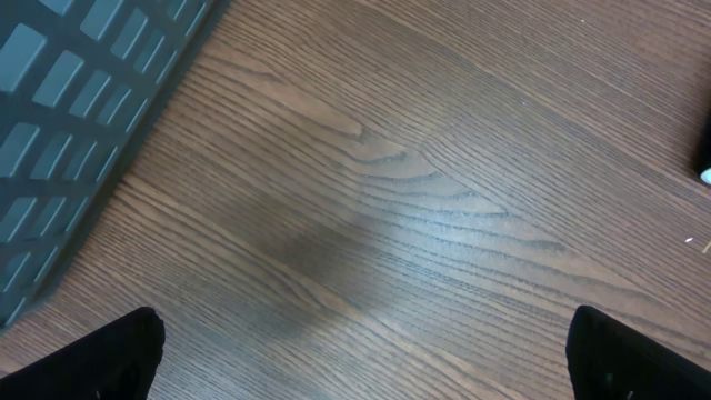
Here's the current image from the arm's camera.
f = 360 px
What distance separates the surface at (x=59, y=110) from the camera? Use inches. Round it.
The surface at (x=59, y=110) sits about 7 inches away.
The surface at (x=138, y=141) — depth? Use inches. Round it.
About 10 inches from the camera.
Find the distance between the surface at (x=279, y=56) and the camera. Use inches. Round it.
11 inches, roughly.
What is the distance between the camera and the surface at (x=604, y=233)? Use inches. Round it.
Around 12 inches.
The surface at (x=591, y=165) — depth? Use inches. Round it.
12 inches.
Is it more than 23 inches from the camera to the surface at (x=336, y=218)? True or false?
False.
